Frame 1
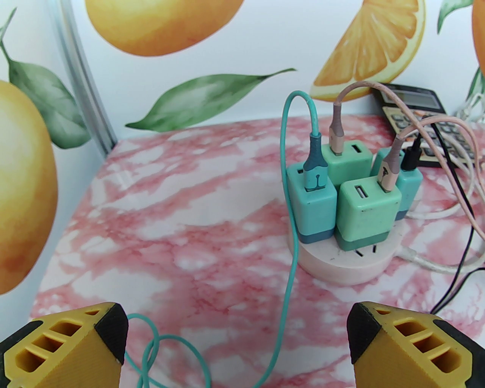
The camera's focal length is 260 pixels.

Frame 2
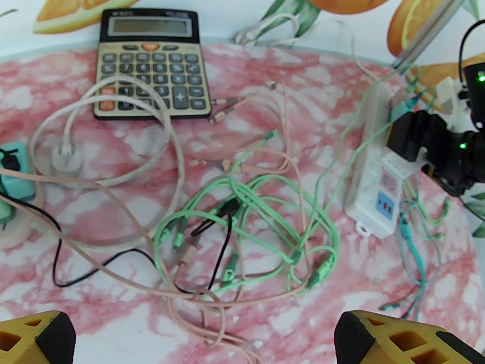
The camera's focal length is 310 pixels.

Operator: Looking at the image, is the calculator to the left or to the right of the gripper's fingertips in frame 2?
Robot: left
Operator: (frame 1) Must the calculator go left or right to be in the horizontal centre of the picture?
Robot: left
